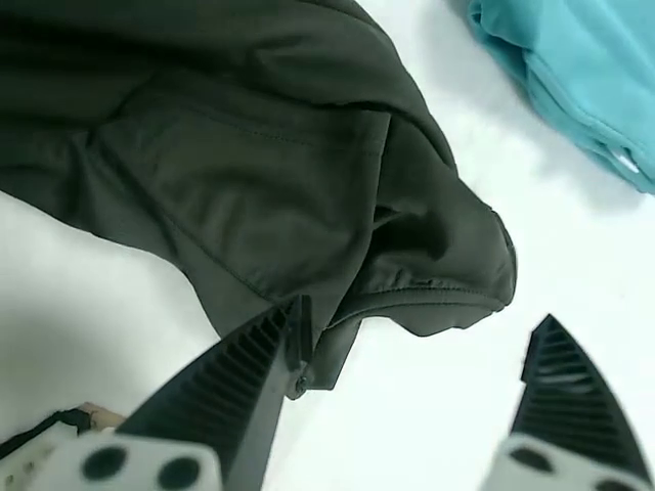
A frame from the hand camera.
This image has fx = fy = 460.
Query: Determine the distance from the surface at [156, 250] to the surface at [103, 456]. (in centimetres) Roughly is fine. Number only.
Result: 15
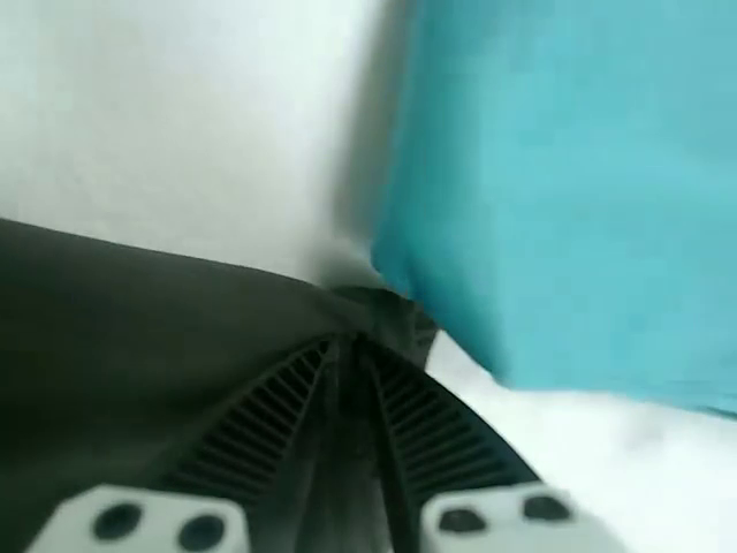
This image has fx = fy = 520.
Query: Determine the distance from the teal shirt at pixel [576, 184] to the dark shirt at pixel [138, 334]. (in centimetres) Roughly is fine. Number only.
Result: 11
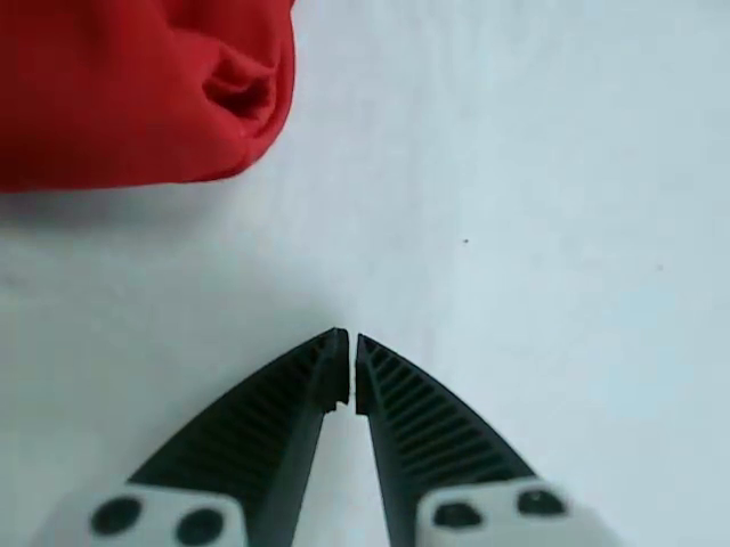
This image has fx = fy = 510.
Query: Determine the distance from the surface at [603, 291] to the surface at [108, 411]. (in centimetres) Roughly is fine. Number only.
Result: 12
